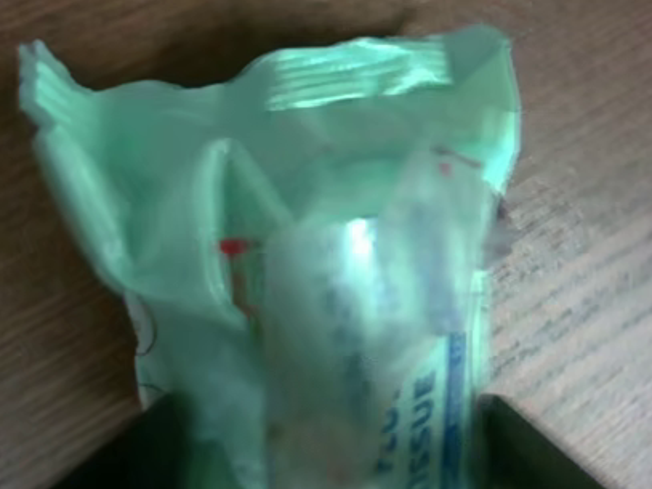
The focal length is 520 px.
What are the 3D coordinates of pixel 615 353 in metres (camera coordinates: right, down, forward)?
(0.077, 0.029, 0.139)

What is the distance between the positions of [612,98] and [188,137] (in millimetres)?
100

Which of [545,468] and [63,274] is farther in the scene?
[63,274]

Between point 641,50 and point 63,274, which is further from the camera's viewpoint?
point 641,50

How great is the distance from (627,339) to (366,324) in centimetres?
10.0

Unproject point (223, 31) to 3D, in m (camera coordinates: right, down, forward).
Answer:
(-0.018, -0.037, 0.089)

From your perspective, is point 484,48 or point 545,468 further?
point 484,48

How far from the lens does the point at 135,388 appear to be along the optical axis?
0.316ft

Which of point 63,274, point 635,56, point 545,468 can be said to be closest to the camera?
point 545,468

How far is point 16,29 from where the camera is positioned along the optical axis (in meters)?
0.079

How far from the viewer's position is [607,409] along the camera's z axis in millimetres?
142

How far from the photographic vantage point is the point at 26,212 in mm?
85

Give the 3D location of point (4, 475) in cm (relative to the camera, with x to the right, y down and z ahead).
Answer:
(-5.7, 4.1, 9.2)

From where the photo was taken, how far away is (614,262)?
5.20 inches

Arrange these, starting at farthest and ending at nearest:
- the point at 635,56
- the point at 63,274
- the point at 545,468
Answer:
1. the point at 635,56
2. the point at 63,274
3. the point at 545,468

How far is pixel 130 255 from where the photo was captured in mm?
77

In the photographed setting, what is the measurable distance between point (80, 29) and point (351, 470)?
0.081 meters

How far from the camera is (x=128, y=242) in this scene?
0.254 ft

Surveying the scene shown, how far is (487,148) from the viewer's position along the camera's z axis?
3.34 inches

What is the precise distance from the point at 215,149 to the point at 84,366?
0.048 metres

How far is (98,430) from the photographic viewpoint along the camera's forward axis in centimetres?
9.6

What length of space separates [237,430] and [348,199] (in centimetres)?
3.9

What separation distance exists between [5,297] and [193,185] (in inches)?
1.62
